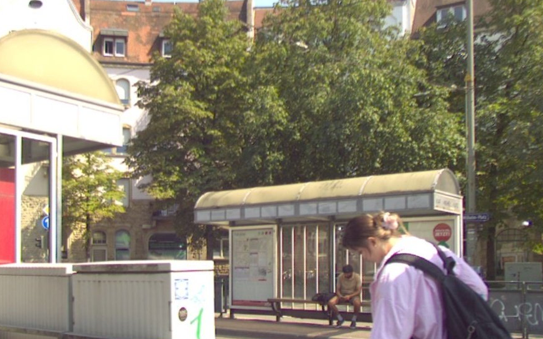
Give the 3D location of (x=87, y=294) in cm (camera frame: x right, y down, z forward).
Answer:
(-95, 62, 308)

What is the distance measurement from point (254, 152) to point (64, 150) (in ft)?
66.2

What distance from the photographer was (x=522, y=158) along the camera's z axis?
928 inches

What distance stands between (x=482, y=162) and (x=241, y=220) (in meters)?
12.8

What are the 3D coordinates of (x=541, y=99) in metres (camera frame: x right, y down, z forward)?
(7.51, -1.83, 19.19)

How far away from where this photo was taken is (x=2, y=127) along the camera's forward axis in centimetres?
401

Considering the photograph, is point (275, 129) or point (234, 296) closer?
point (234, 296)

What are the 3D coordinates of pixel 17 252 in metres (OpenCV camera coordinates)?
(-1.71, 0.53, 4.00)

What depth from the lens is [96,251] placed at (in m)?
3.07

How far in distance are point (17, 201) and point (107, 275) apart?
4.61 feet

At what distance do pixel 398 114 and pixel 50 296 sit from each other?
1995 centimetres

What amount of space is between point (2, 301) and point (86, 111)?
4.96ft

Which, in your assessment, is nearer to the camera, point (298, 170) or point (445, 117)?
point (445, 117)

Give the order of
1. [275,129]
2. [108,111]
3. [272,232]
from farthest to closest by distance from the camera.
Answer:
[275,129] > [272,232] > [108,111]

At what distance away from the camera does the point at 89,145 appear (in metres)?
5.14

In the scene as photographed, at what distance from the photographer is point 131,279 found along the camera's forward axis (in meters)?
2.95

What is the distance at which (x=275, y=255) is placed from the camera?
1373 cm

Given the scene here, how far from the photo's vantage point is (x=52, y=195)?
14.2 ft

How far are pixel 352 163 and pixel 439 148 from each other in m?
3.36

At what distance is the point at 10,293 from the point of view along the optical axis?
4.11 metres

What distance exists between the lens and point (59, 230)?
4.28m

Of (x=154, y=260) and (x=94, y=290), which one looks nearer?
(x=154, y=260)

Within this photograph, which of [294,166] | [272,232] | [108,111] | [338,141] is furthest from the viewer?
[294,166]
